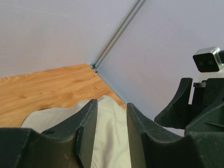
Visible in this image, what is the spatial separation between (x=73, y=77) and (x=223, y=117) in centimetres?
56.8

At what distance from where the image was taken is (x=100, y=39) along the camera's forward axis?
2.458ft

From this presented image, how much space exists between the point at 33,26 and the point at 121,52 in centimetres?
47.3

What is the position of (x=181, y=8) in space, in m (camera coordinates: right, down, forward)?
(0.287, -0.312, 0.643)

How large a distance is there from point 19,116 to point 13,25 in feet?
0.772

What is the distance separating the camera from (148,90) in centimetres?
79.3

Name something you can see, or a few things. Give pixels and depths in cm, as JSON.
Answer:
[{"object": "beige hat", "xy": [112, 134], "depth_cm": 22.5}]

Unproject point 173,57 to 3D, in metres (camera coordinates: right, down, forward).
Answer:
(0.274, -0.120, 0.701)

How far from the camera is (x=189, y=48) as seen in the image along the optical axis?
2.169 ft

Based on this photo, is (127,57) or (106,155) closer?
(106,155)

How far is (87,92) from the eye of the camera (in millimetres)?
667

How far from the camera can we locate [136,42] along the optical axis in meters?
0.767

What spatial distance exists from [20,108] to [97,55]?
1.637 ft

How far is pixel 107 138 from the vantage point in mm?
222

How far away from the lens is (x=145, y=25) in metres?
0.729

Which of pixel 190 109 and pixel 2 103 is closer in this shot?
pixel 190 109

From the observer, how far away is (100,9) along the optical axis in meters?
0.577

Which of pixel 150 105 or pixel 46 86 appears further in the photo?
pixel 150 105
